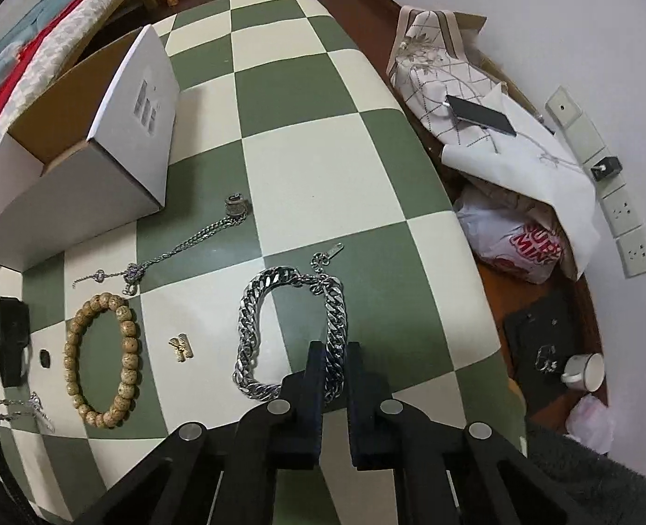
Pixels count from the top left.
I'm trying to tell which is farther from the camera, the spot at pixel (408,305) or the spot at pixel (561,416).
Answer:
the spot at pixel (561,416)
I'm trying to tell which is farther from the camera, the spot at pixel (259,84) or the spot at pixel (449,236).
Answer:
the spot at pixel (259,84)
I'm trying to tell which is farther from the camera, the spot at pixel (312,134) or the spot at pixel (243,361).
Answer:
the spot at pixel (312,134)
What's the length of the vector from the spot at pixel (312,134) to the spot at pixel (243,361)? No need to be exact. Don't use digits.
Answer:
thirteen centimetres
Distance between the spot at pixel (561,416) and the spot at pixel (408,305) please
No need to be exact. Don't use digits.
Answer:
seventy-five centimetres
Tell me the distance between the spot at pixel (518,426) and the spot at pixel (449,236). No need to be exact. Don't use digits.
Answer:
twelve centimetres
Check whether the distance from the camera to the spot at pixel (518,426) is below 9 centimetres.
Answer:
no
